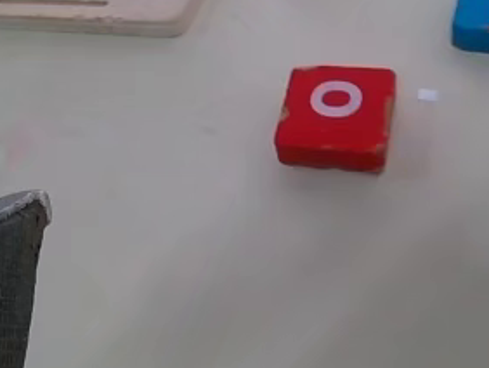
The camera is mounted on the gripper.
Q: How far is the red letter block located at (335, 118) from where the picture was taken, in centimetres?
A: 18.1 centimetres
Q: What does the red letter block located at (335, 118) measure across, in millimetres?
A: 29 millimetres
